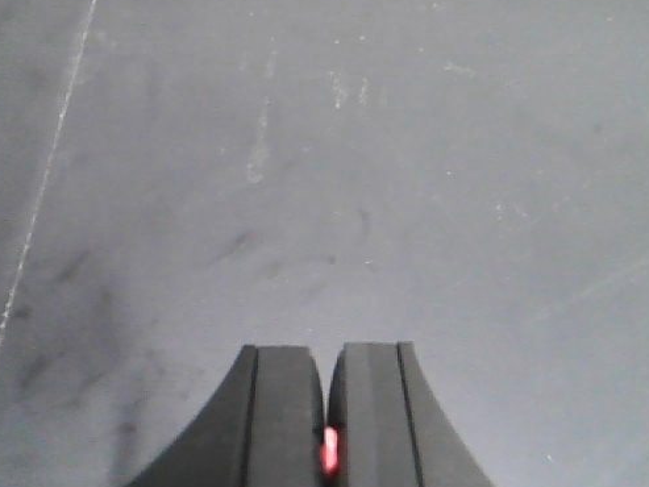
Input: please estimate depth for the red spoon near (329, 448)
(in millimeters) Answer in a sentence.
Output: The red spoon near (329, 448) has a depth from the camera of 87 mm.
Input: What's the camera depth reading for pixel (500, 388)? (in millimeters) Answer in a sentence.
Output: The estimated depth of pixel (500, 388) from the camera is 242 mm.
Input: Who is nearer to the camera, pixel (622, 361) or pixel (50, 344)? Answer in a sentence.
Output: In the depth comparison of pixel (622, 361) and pixel (50, 344), the closer one is pixel (50, 344).
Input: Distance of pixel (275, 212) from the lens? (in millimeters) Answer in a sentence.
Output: From where the picture was taken, pixel (275, 212) is about 233 mm away.
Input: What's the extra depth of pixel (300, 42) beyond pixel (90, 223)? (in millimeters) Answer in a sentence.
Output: The camera's distance to pixel (300, 42) is greater than its distance to pixel (90, 223) by 46 mm.
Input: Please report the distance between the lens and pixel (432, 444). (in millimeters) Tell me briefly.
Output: The camera's distance to pixel (432, 444) comes out to 87 mm.
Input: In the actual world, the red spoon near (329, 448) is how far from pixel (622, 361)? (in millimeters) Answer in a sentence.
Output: The distance of the red spoon near (329, 448) from pixel (622, 361) is about 213 mm.
